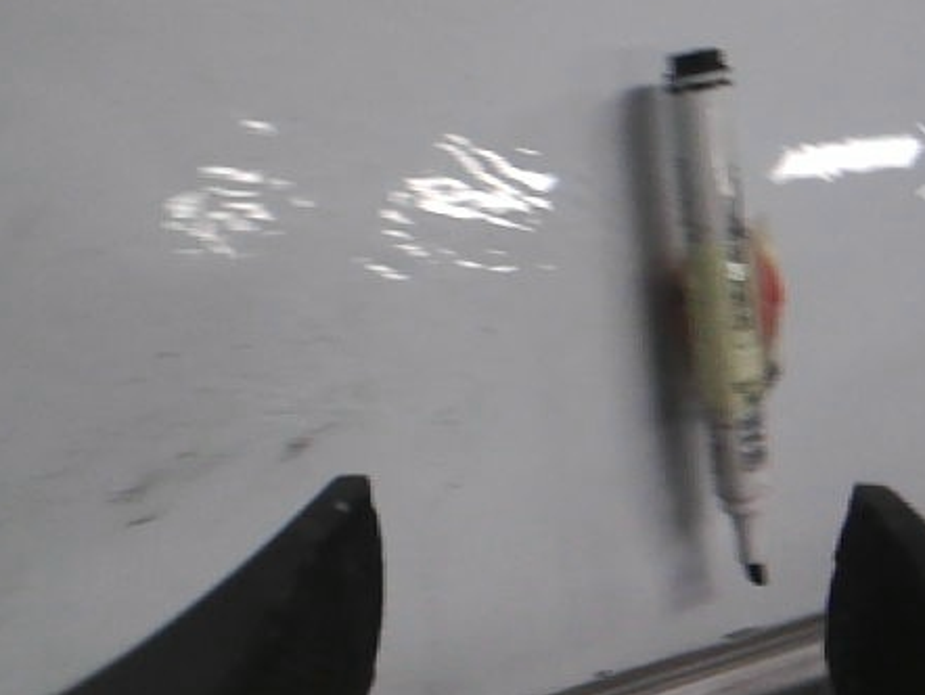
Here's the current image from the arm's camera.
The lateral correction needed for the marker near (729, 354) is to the right.
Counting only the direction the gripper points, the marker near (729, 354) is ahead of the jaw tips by 5 inches.
